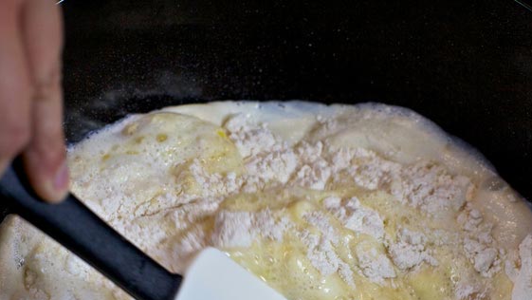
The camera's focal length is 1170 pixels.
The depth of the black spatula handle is 51.3 centimetres.
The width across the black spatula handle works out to 1.9 centimetres.
